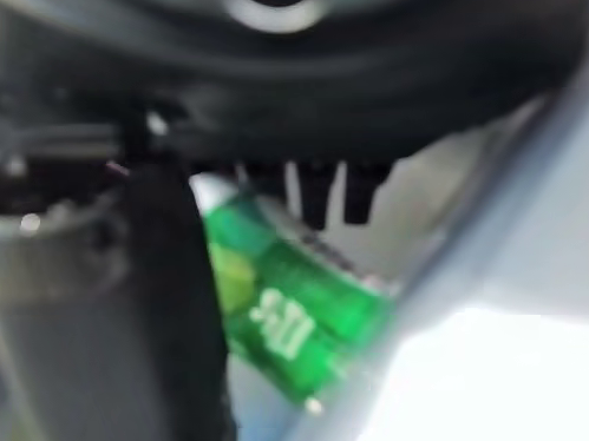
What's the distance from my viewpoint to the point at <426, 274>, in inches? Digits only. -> 2.5
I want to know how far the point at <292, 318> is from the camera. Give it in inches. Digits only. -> 3.1
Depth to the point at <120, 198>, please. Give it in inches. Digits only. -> 2.1
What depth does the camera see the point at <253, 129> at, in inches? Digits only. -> 2.5
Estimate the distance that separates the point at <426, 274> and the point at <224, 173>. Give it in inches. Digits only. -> 2.3
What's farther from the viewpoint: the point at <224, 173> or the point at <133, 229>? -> point at <224, 173>
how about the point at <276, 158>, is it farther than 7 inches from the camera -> no
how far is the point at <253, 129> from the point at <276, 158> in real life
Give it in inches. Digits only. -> 0.4
